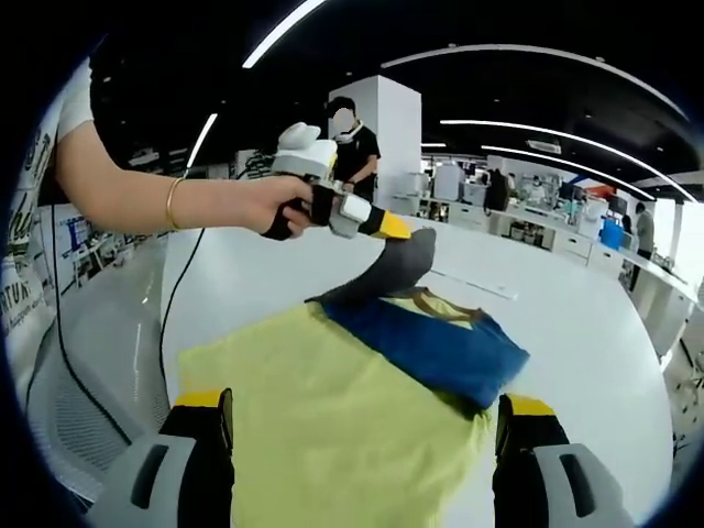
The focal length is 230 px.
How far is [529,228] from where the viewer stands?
3.656 meters

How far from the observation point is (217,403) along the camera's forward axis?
7.6 cm

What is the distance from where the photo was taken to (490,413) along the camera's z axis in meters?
0.193

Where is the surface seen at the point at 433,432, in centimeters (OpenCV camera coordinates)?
(7.0, 14.1, 18.4)

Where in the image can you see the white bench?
[594, 352]

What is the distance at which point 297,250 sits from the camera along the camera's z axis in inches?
27.24

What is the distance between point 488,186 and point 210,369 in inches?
97.54

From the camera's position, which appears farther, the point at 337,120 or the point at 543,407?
the point at 337,120

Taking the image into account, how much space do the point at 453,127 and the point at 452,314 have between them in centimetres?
590.5

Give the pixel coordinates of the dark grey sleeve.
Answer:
(385, 275)

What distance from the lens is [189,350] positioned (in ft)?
0.896

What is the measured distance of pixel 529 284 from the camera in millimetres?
482

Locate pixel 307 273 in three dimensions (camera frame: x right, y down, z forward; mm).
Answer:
(-124, -29, 527)

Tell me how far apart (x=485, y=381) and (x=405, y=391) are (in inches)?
3.85

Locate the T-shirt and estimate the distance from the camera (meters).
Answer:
(330, 407), 0.214 meters

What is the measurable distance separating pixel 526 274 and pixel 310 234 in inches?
29.71

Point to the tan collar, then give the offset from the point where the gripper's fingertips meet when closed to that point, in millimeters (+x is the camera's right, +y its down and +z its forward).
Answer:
(446, 308), offset (136, -16, 258)

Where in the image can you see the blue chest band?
[435, 350]

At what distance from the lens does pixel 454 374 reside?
249mm

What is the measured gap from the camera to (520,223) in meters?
3.762

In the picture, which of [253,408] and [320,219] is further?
[320,219]

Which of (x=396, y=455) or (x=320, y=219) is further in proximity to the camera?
(x=320, y=219)
